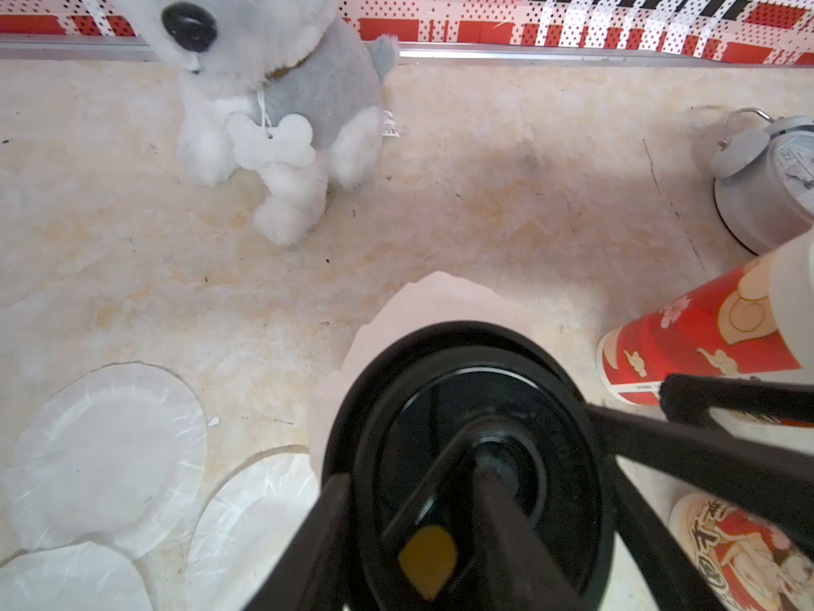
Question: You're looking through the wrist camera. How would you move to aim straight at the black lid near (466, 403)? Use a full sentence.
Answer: The end effector points straight at the black lid near (466, 403) after shifting 1.5 centimetres right and 1.7 centimetres up.

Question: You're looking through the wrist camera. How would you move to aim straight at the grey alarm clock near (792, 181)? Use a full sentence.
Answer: The end effector points straight at the grey alarm clock near (792, 181) after shifting 35.3 centimetres right and 1.8 centimetres up.

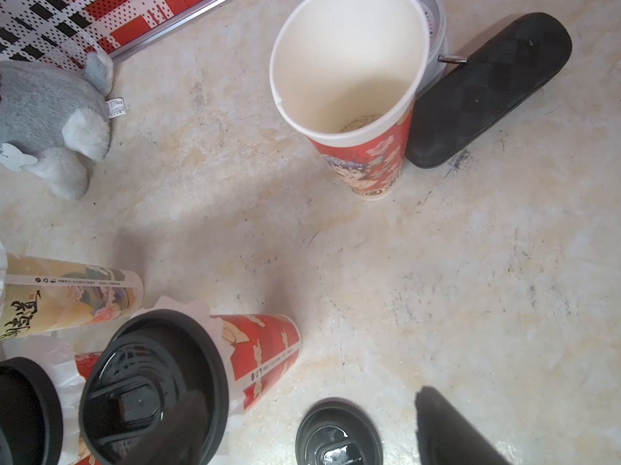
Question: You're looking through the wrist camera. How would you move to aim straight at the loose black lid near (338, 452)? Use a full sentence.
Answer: The end effector points straight at the loose black lid near (338, 452) after shifting 2.9 centimetres right and 20.4 centimetres down.

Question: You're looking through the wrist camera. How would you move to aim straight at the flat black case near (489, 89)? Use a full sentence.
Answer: The end effector points straight at the flat black case near (489, 89) after shifting 16.5 centimetres right and 9.5 centimetres up.

